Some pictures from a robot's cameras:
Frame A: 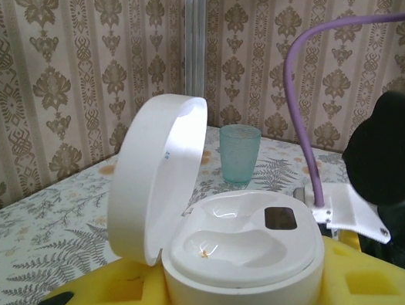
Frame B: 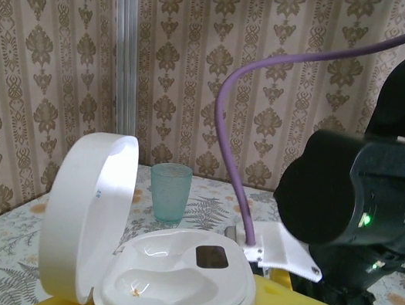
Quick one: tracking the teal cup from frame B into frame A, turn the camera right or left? Right.
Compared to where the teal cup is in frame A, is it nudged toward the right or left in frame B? Left.
